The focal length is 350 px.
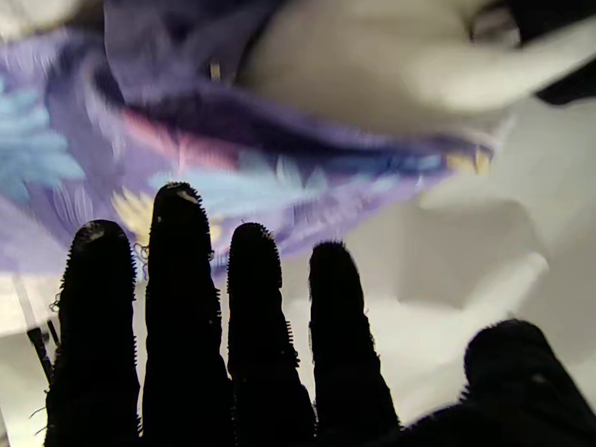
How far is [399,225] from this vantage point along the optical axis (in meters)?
0.741

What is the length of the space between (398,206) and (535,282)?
0.974 ft

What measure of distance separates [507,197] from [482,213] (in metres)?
0.062

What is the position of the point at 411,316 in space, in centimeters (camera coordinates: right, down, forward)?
(21.3, 17.8, 68.8)

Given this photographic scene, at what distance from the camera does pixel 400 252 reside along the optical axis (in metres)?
0.720

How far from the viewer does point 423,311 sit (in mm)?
692

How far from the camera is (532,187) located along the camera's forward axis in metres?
0.765

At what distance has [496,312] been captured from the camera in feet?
2.329

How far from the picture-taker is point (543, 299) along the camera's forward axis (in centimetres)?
71.0

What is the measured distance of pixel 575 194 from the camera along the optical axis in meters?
0.742

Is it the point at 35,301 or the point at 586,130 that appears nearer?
the point at 35,301

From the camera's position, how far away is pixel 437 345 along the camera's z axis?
0.705m

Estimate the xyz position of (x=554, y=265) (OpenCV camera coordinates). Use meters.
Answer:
(0.498, 0.082, 0.725)

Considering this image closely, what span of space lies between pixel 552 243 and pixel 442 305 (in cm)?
26.0

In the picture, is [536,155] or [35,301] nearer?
[35,301]

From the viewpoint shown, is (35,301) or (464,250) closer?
(35,301)

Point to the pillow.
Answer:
(365,74)

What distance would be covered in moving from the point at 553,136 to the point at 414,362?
540 millimetres
